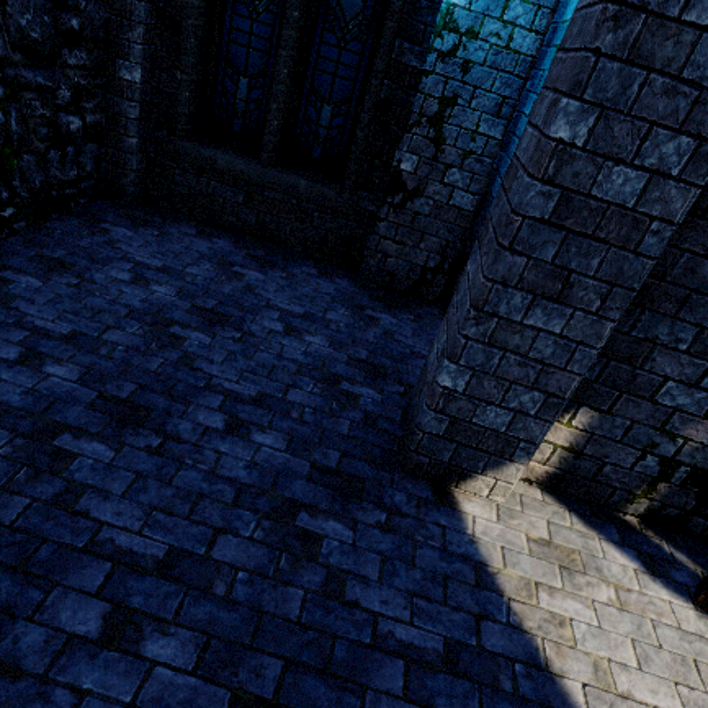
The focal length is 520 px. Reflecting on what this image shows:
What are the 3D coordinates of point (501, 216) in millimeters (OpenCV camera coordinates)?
(835, -779, 3019)

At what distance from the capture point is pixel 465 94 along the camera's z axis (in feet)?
17.0

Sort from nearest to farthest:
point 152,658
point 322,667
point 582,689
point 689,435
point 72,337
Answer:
point 152,658
point 322,667
point 582,689
point 689,435
point 72,337

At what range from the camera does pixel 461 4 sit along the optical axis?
485 cm

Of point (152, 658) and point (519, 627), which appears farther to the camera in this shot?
point (519, 627)

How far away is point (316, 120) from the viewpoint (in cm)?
610

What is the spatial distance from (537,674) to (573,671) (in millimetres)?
228

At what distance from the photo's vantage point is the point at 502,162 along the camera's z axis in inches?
216

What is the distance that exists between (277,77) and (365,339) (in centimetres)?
291

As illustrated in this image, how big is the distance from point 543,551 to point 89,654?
2.66m

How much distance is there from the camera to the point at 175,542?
271 centimetres

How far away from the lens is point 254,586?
2632 millimetres

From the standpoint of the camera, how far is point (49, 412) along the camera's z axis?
321 centimetres

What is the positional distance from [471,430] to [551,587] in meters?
1.05

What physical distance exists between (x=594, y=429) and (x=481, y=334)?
1.23 m

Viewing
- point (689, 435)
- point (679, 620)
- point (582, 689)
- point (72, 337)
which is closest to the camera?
point (582, 689)

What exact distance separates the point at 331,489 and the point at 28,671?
1.78 m

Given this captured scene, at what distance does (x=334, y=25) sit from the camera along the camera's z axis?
5.63 m

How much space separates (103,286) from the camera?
15.1 feet

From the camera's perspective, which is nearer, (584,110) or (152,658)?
(152,658)

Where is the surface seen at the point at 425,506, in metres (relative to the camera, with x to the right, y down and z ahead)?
(0.47, 1.01, 3.45)

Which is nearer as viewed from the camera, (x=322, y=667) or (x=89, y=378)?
(x=322, y=667)

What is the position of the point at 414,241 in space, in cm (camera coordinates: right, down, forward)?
(68, -127, 595)
